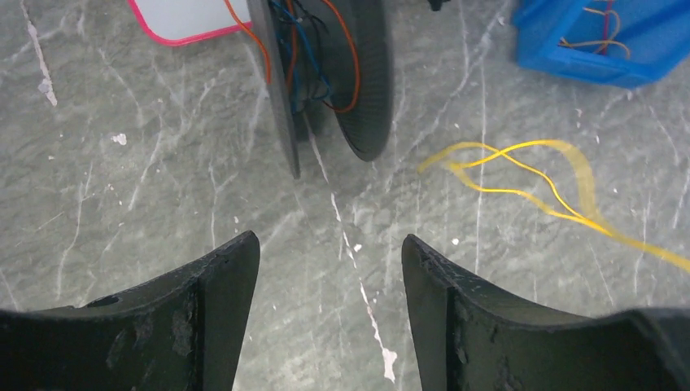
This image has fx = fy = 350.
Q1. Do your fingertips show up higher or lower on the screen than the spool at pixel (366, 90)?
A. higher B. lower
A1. B.

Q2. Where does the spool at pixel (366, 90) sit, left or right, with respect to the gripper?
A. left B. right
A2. B.

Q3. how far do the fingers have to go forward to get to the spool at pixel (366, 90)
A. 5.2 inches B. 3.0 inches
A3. A.

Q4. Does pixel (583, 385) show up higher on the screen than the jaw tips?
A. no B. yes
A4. A.

